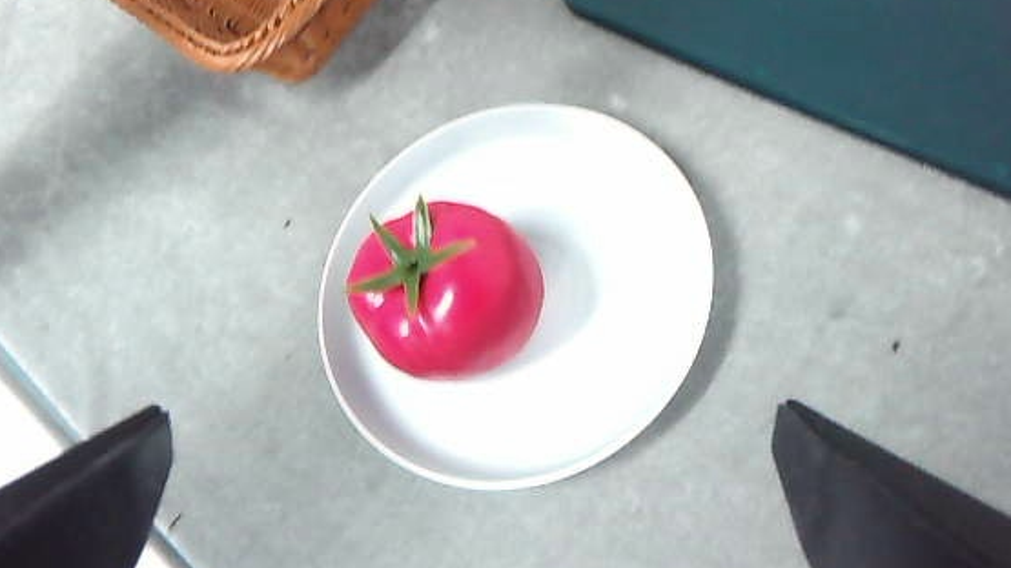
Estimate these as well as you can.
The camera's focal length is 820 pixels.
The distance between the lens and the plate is 38.6 cm.
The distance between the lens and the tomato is 32.8 cm.
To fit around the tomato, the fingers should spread 8.3 cm.
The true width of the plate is 18.4 cm.
